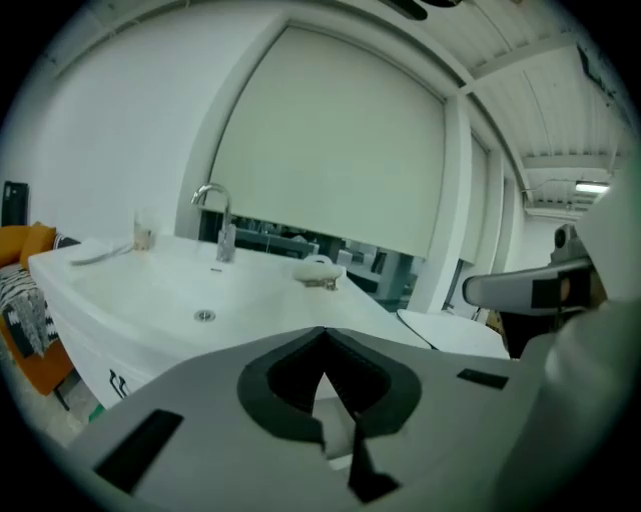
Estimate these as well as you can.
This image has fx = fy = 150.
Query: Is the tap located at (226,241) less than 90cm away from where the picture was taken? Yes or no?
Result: Yes.
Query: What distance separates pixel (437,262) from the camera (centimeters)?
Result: 103.5cm.
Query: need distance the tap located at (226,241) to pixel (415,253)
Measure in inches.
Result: 47.2in.
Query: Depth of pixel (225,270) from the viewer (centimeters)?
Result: 46.6cm.
